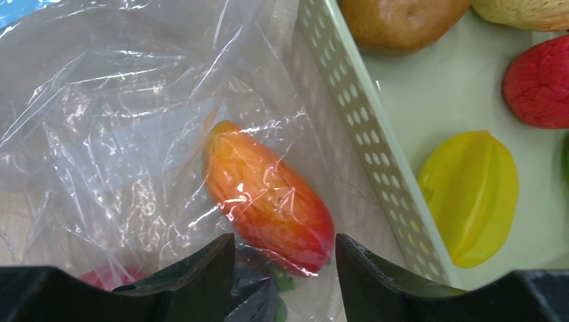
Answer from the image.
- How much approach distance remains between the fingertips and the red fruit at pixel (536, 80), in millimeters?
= 102
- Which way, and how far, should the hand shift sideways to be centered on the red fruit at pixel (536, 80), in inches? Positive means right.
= 6.9
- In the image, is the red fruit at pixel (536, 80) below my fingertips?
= no
